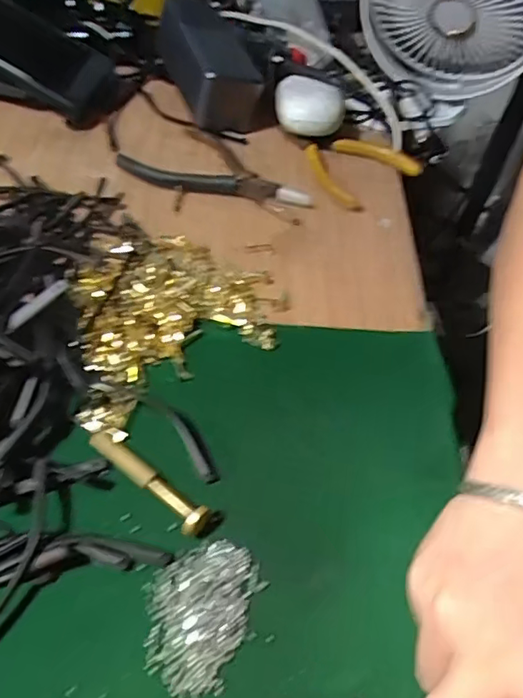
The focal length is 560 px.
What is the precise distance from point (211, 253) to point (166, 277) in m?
0.043

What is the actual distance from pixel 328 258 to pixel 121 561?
244 millimetres

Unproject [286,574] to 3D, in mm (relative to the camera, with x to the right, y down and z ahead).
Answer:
(12, 104, 259)

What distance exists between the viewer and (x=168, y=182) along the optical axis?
1.424 ft

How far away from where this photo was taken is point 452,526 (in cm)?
21.8

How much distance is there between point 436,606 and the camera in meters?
0.199

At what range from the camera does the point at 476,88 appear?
1.711ft

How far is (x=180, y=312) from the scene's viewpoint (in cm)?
34.6

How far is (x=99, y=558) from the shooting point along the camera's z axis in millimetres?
256

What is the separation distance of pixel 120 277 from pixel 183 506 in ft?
0.540

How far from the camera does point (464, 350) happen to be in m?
0.603

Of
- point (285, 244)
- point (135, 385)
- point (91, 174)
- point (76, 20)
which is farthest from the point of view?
point (76, 20)

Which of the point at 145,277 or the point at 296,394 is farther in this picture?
the point at 145,277

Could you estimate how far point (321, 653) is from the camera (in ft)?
0.784

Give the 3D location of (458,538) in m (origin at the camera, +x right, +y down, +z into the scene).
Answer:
(0.075, 0.072, 0.212)

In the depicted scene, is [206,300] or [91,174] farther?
[91,174]

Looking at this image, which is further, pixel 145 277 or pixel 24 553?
pixel 145 277

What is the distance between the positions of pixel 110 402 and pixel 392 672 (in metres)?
0.186

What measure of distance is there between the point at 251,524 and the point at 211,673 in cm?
6.6

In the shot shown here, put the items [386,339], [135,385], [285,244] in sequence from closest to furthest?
[135,385] < [386,339] < [285,244]

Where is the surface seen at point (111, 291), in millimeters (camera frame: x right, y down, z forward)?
(-96, -37, 357)

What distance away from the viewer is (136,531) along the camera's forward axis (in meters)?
0.268

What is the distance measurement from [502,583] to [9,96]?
1.713 feet
